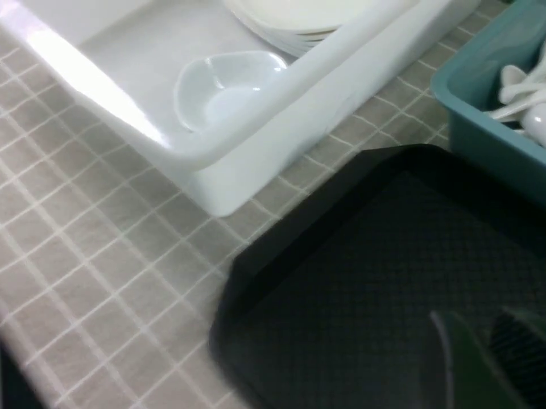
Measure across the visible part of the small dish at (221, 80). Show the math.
True size ≈ 12.6 cm
Opposite edges: (174, 108), (274, 54)
Size in the image = √((274 − 174)² + (108 − 54)²) = 114 px
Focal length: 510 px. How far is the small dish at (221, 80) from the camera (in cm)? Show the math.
Depth = focal length × true size / size in the image = 510 × 12.6 / 114 = 56.4 cm
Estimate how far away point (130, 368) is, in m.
0.43
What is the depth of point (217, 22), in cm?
66.3
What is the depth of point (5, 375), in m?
0.50
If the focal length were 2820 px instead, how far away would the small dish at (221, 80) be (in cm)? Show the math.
Depth = focal length × true size / size in the image = 2820 × 12.6 / 114 = 311.7 cm
